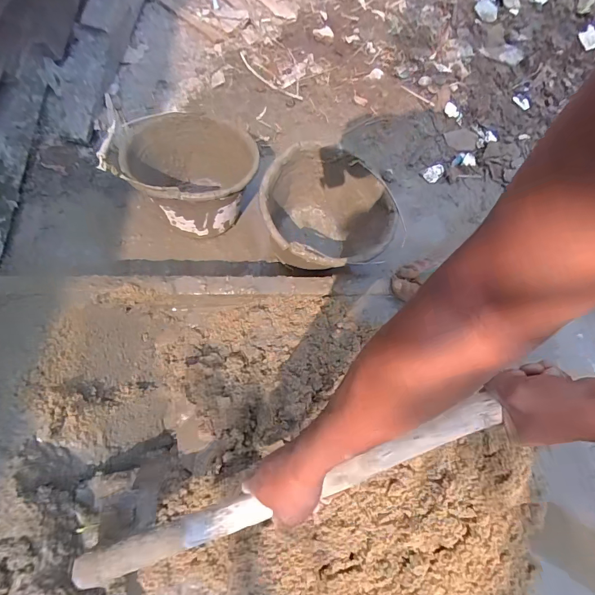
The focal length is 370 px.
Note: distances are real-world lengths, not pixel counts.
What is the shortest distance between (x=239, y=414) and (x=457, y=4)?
66.48 inches

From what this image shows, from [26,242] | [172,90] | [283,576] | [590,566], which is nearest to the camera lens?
[283,576]

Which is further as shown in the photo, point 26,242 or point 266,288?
point 26,242

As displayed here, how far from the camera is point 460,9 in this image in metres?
1.429

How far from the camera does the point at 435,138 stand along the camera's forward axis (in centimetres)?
118.6

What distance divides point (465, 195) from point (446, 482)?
2.728ft

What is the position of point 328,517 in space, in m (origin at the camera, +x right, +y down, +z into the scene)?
(0.049, 0.358, 0.613)

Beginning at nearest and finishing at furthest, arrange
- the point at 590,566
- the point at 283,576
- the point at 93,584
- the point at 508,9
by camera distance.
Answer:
the point at 93,584
the point at 283,576
the point at 590,566
the point at 508,9

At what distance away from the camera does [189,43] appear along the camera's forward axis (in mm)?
1198

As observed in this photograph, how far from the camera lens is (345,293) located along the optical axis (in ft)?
2.657

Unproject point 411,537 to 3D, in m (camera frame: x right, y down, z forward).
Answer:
(0.182, 0.384, 0.608)

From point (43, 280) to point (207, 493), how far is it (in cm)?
54.5

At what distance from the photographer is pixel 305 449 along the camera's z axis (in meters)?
0.383

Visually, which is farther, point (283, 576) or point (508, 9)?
point (508, 9)

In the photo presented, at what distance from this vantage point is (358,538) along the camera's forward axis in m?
0.605

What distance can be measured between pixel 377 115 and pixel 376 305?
0.717 metres

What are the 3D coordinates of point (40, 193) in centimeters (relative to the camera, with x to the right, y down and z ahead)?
(-69.9, -28.2, 99.4)

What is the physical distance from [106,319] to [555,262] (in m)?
0.805

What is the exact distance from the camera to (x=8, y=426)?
0.657 metres

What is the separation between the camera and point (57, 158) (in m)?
1.035

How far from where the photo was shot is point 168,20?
3.932 feet

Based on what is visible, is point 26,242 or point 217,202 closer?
point 217,202

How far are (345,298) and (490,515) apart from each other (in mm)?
464
